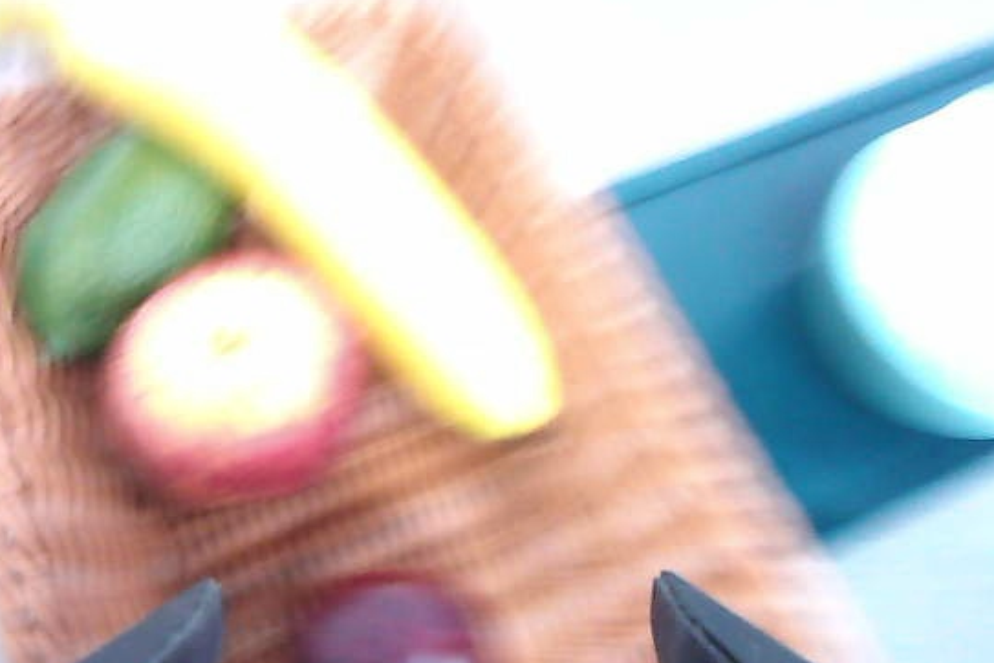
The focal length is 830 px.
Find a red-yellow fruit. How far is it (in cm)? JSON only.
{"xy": [233, 376], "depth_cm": 22.6}
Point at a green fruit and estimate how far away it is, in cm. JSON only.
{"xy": [136, 215], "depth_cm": 26.0}
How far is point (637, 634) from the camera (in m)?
0.266
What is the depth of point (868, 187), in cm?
30.1
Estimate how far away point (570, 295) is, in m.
0.264
